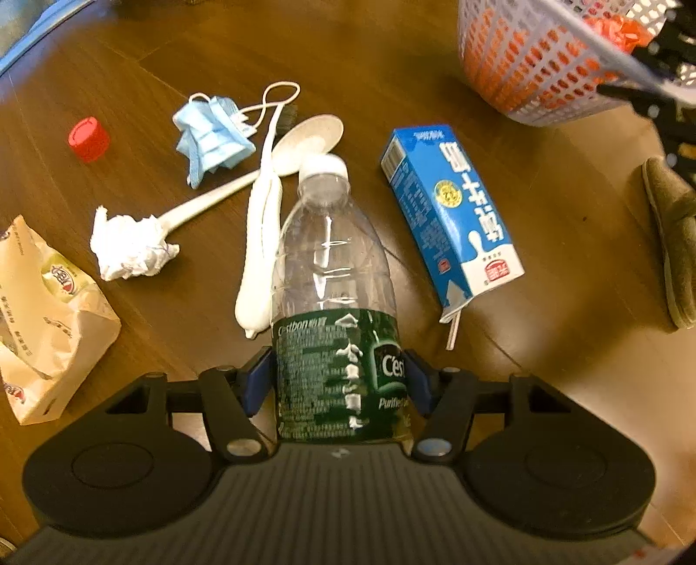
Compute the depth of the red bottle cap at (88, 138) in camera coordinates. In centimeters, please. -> ~19.1 cm
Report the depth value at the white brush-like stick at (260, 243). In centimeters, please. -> ~19.6 cm
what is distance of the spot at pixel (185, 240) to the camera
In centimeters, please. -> ~20.5 cm
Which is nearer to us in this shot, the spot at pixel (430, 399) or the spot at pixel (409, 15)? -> The spot at pixel (430, 399)
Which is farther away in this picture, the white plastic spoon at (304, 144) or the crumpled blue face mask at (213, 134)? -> The white plastic spoon
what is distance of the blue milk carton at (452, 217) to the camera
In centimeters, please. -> ~18.8 cm
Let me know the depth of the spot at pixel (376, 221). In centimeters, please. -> ~22.8 cm
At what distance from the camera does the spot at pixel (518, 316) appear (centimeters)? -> ~22.2 cm
